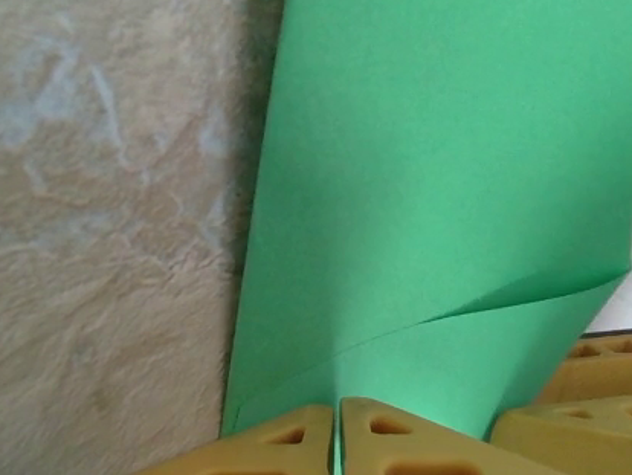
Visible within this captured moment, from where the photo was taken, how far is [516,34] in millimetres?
85

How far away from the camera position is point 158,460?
0.072 m

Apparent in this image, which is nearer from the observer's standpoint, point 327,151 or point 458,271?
point 327,151

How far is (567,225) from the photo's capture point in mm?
113

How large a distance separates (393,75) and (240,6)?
0.023 m

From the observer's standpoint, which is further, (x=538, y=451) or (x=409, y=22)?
(x=538, y=451)

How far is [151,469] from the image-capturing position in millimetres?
72

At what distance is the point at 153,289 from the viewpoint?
6.1cm

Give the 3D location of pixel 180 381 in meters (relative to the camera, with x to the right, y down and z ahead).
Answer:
(-0.016, 0.017, 0.070)

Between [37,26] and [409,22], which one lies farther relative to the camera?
[409,22]

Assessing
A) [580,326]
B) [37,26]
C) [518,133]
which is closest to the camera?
[37,26]

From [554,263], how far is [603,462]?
36 mm

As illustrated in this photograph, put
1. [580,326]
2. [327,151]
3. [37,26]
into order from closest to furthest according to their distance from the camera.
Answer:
[37,26] < [327,151] < [580,326]

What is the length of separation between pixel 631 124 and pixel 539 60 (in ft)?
0.125

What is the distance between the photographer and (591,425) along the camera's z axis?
103 millimetres

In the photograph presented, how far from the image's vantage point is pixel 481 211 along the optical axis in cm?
9.5

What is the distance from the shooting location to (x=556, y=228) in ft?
0.366

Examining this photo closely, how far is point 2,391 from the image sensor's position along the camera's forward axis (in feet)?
0.178

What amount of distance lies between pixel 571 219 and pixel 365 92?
6.3cm

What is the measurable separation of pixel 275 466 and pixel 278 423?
11mm

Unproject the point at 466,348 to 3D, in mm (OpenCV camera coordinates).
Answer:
(26, 19, 104)

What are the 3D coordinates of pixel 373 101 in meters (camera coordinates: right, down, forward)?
(0.007, -0.016, 0.071)

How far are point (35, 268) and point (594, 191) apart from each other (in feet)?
0.334
